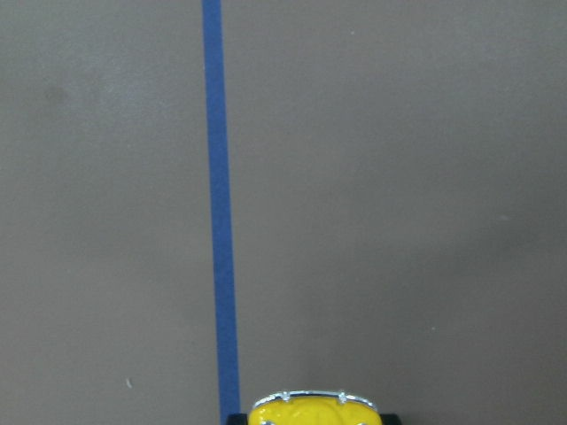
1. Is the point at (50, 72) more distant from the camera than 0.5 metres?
No
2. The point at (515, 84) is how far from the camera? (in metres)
0.207 metres
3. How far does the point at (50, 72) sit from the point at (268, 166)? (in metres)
0.135 metres
